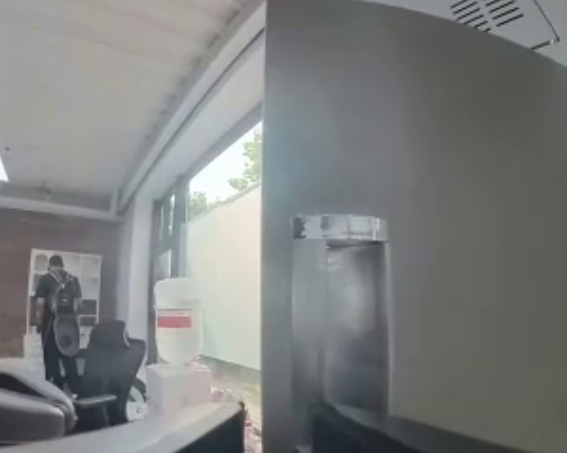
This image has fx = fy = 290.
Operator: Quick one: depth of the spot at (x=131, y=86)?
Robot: ~2106 mm
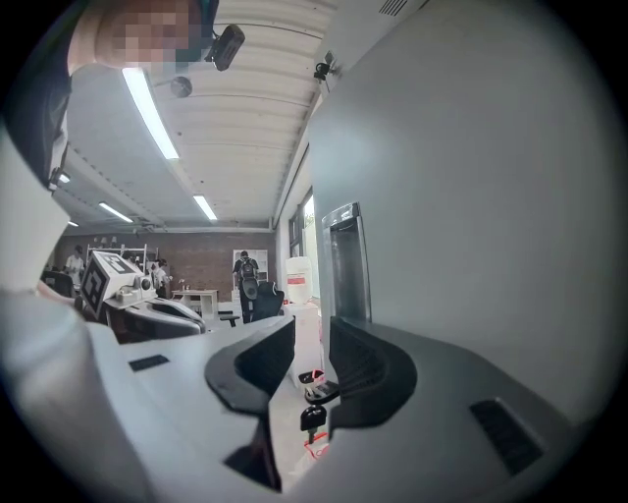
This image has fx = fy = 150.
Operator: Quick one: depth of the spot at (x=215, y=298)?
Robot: ~3696 mm
